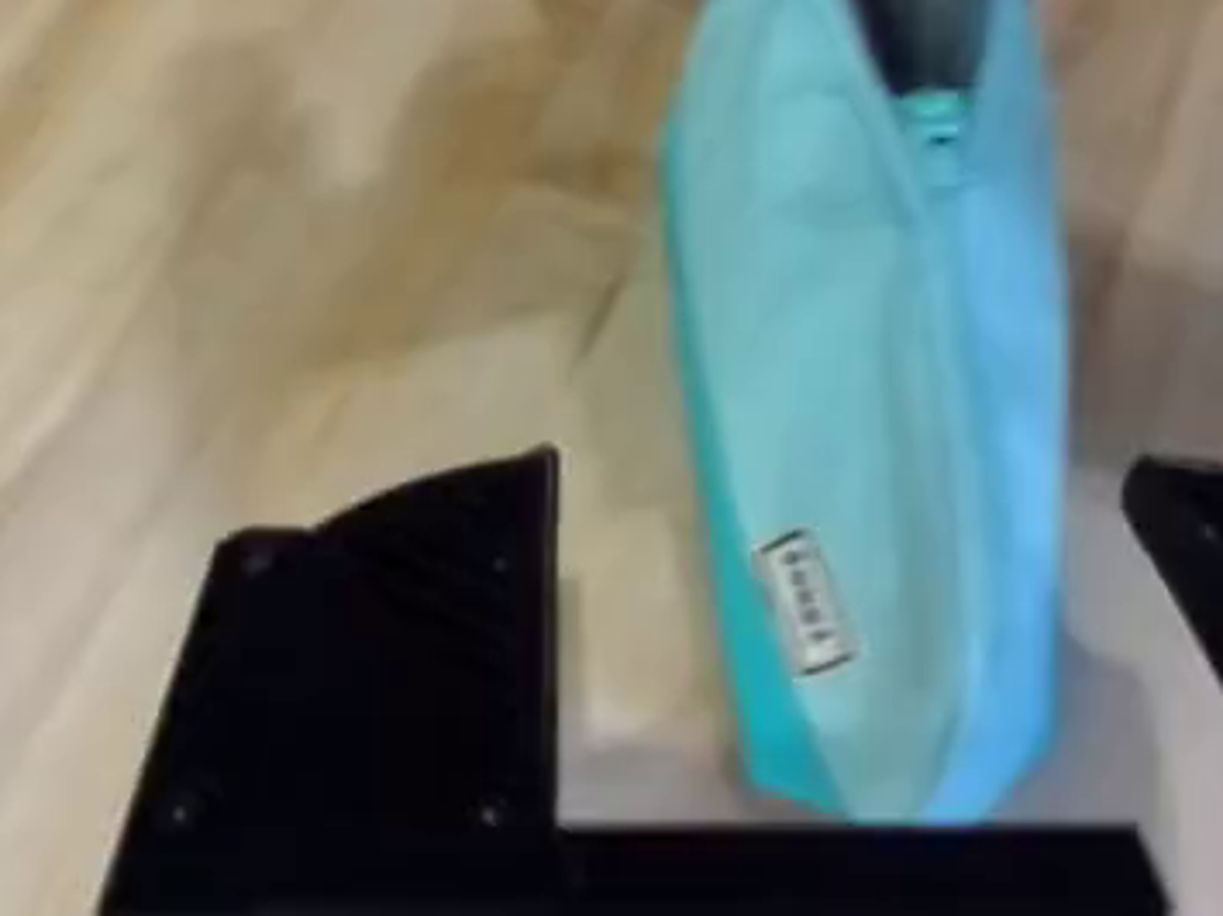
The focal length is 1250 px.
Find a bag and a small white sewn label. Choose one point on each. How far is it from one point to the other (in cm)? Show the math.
Bag: at (859, 142), depth ≈ 29.5 cm
Small white sewn label: at (790, 563), depth ≈ 30.0 cm
Offset in the image plane ≈ 10.1 cm
Depth offset = 30.0 − 29.5 = 0.5 cm
Distance = √(offset in the image plane² + depth offset²) = √(10.1² + 0.5²) = 10.1 cm
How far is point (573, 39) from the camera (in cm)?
41.8
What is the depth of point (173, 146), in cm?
41.5
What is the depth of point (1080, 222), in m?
0.376
